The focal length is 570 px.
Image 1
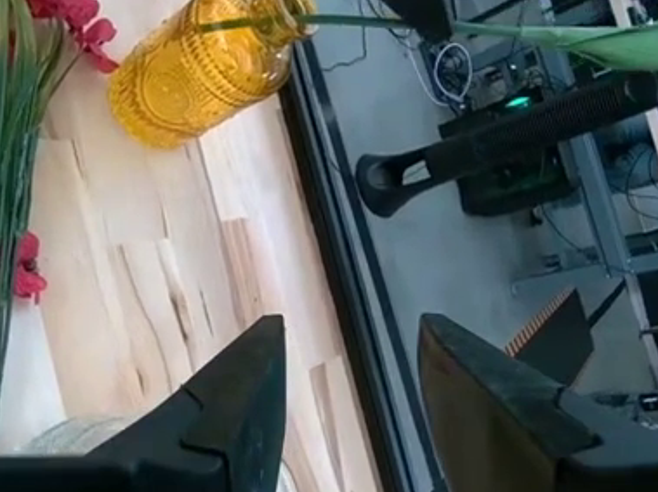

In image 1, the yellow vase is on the left.
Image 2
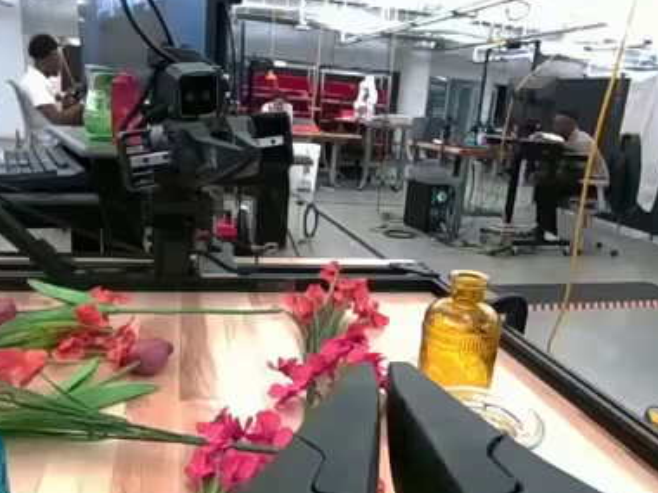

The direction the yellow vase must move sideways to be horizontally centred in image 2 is left.
